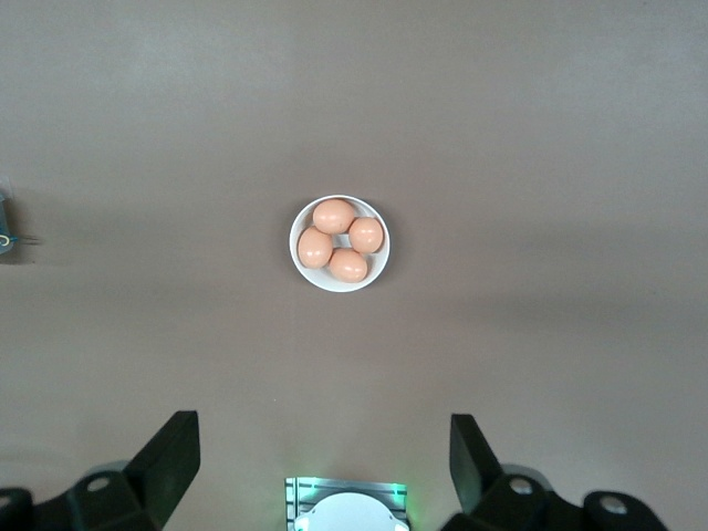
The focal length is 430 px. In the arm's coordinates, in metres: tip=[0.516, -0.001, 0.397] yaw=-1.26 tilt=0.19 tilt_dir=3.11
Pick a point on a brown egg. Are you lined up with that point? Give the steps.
Brown egg: at (315, 243)
Spot straight below the gripper: (364, 228)
Gap right in the image ≈ -0.058 m
Gap up in the image ≈ -0.019 m
Image right, in the arm's axes = (cos(yaw), sin(yaw)) = (cos(-1.26), sin(-1.26)) = (0.306, -0.952)
Image up, in the arm's axes = (-sin(yaw), cos(yaw)) = (0.952, 0.306)
Move = gap right · image right + gap up · image up = -0.058 · (0.306, -0.952) + (-0.019) · (0.952, 0.306) = (-0.036, 0.049) m
Target = tip + move = (0.516, -0.001) + (-0.036, 0.049) = (0.480, 0.048) m
Length of the move = √((-0.036)² + 0.049²) = 0.061 m
Lined up (within 0.02 m)? 0.061 ≥ 0.02, so no
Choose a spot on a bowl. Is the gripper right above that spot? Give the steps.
Bowl: at (321, 277)
Spot straight below the gripper: (364, 228)
Gap right in the image ≈ -0.054 m
Gap up in the image ≈ -0.064 m
Image right, in the arm's axes = (cos(yaw), sin(yaw)) = (cos(-1.26), sin(-1.26)) = (0.306, -0.952)
Image up, in the arm's axes = (-sin(yaw), cos(yaw)) = (0.952, 0.306)
Move = gap right · image right + gap up · image up = -0.054 · (0.306, -0.952) + (-0.064) · (0.952, 0.306) = (-0.077, 0.032) m
Target = tip + move = (0.516, -0.001) + (-0.077, 0.032) = (0.439, 0.031) m
Length of the move = √((-0.077)² + 0.032²) = 0.083 m
Lined up (within 0.02 m)? 0.083 ≥ 0.02, so no
